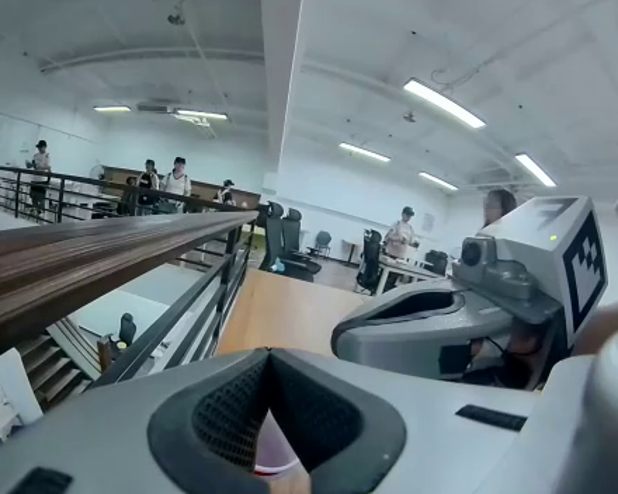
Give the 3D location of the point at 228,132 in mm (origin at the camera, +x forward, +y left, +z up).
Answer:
(5125, 2110, 3189)

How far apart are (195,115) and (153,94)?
1351mm

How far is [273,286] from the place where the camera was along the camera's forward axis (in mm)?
837

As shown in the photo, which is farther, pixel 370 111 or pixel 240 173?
pixel 240 173

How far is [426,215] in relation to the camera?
616.4 cm

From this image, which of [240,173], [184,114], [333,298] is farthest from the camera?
[240,173]

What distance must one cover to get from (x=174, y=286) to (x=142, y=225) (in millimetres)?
2932

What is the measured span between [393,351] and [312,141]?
626.0 cm

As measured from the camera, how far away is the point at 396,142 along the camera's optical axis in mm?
5085

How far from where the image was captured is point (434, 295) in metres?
0.157

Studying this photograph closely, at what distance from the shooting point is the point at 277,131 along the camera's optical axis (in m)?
2.857

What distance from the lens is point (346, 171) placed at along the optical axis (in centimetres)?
580.1

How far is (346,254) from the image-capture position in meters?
5.957

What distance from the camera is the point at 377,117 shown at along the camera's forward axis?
4.186 meters

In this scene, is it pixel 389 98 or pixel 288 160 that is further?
pixel 288 160

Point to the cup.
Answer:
(274, 451)

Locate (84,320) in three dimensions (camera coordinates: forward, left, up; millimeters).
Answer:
(2835, 4666, -1623)

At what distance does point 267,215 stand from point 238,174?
12.825 ft
